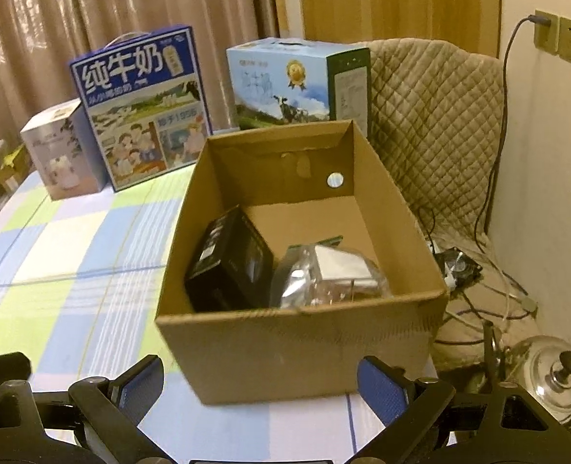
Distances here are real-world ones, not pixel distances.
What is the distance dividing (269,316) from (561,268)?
28.97 inches

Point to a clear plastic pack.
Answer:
[330,278]

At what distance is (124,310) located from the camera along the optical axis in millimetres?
421

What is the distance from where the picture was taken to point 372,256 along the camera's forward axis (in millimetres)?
458

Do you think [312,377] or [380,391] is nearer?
[380,391]

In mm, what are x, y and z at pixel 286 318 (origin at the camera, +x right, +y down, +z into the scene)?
(1, 57, 238)

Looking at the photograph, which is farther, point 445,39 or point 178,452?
point 445,39

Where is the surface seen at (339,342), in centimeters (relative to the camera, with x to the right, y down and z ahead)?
(4.0, 8.0, 25.6)

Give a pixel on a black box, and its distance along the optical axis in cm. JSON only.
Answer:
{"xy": [230, 261], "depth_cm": 32.5}

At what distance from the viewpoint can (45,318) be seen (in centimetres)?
41.7

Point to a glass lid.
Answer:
(554, 375)

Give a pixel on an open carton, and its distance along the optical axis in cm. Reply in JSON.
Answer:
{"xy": [301, 341], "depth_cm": 25.3}

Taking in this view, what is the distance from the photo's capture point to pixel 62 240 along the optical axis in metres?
0.558

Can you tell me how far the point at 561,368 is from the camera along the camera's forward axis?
42.2cm

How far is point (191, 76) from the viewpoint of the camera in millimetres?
608

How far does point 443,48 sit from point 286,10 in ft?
1.538

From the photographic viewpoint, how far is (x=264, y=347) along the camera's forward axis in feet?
0.837

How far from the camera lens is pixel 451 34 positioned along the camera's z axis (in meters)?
0.710

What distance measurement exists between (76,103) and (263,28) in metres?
1.023

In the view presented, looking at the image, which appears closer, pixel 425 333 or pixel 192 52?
pixel 425 333

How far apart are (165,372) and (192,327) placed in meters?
0.145
